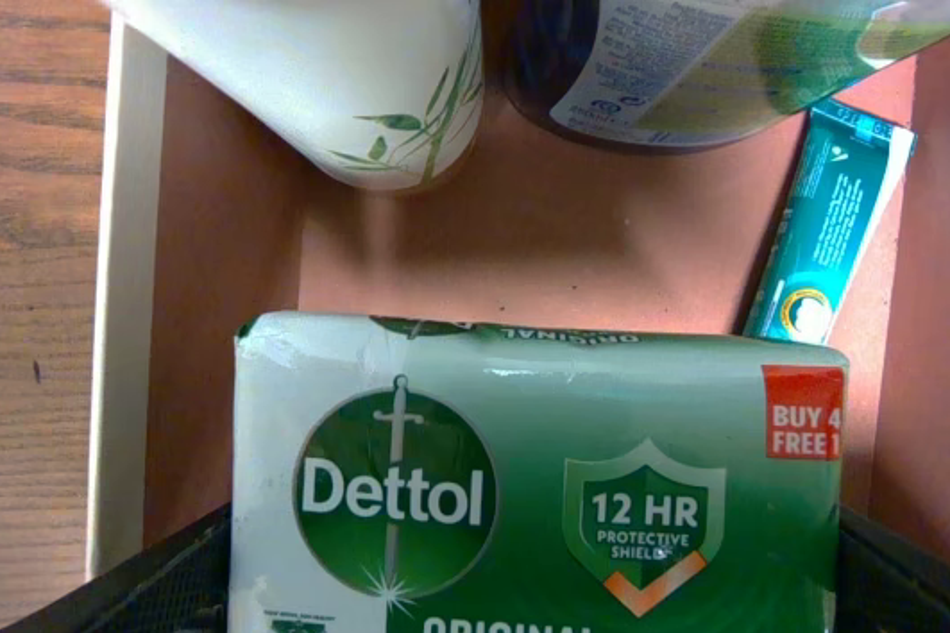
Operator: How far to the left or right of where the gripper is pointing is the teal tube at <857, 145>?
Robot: It's 10.4 cm right.
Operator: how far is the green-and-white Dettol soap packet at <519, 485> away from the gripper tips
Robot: I estimate 2.7 cm.
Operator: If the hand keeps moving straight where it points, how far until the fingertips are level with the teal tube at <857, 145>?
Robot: About 10.9 cm, forward only.
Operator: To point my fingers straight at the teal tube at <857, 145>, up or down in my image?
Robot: It has to go up to point at the teal tube at <857, 145>.
